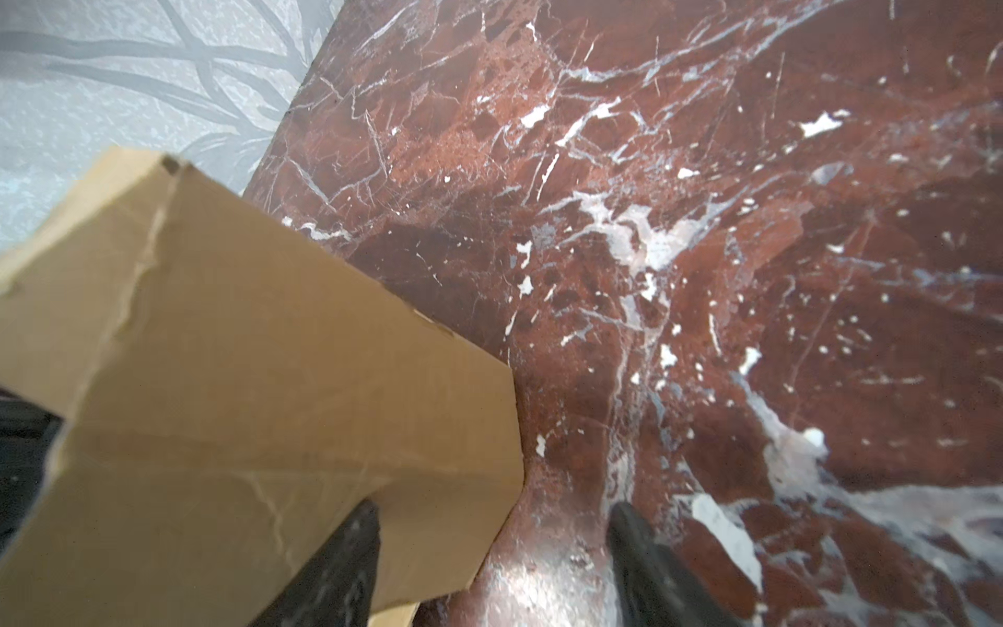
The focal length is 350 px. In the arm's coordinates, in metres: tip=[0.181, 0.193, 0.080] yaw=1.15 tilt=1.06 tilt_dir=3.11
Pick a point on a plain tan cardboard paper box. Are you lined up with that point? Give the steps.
Plain tan cardboard paper box: pixel (255, 393)
Where the gripper would land if it went straight down: (580, 512)
Error right in the image ≈ -0.019 m
Error up in the image ≈ 0.022 m
Image right, in the arm's axes = (cos(yaw), sin(yaw)) = (cos(1.15), sin(1.15)) = (0.408, 0.913)
Image up, in the arm's axes = (-sin(yaw), cos(yaw)) = (-0.913, 0.408)
Move = error right × image right + error up × image up = -0.019 × (0.408, 0.913) + 0.022 × (-0.913, 0.408) = (-0.028, -0.008) m
New position = tip + move = (0.181, 0.193) + (-0.028, -0.008) = (0.153, 0.185) m
Length of the move = √((-0.028)² + (-0.008)²) = 0.029 m
Lined up (within 0.02 m)? 0.029 ≥ 0.02, so no
